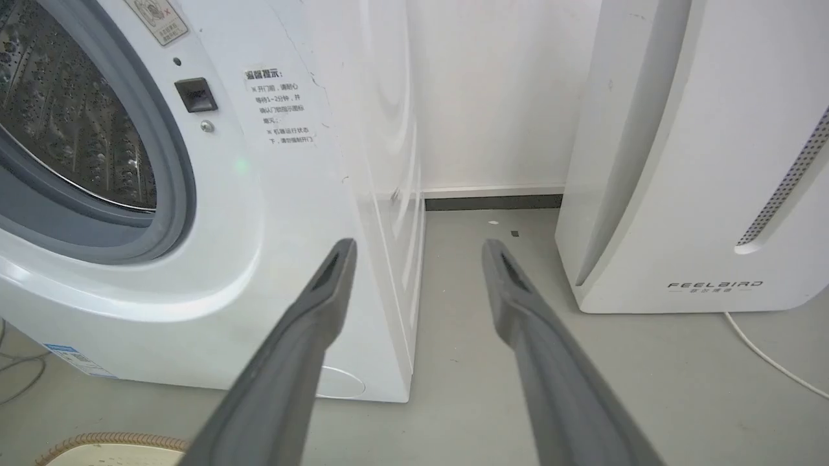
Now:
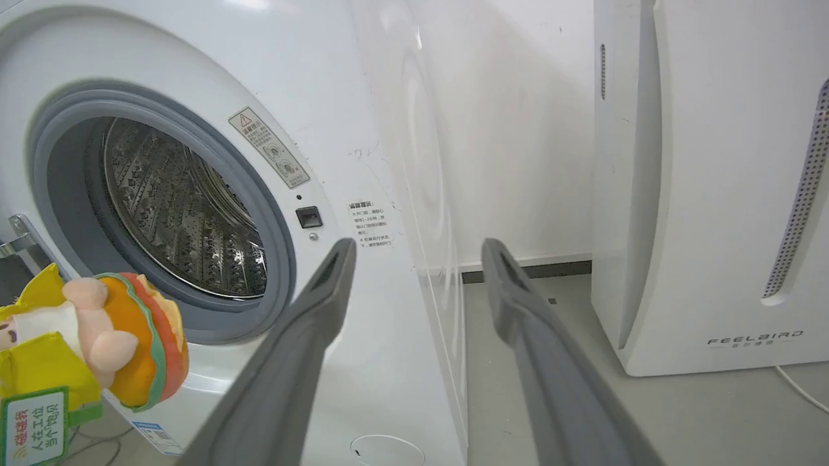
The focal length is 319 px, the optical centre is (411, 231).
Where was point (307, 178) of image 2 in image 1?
[185, 30]
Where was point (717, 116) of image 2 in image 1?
[754, 19]
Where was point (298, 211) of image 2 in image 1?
[178, 84]
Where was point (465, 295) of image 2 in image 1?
[426, 222]
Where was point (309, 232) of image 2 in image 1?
[200, 119]
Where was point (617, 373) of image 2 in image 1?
[570, 309]
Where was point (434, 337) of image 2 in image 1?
[375, 268]
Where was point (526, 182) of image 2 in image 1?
[506, 99]
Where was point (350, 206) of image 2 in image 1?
[246, 75]
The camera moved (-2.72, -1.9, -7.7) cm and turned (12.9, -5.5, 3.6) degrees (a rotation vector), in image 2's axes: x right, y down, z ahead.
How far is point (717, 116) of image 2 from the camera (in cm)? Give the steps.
Same point in image 1: (754, 19)
Lens distortion: too large to triangulate
Estimated depth ≈ 34.7 cm
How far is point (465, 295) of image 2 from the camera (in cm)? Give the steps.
Same point in image 1: (426, 222)
Lens distortion: small
With the camera's turn undone = (426, 222) rotated by (-12.9, 5.5, -3.6) degrees = (459, 293)
Shift in x = 459 - 465 = -6 px, too small to triangulate
Estimated depth ≈ 89.8 cm
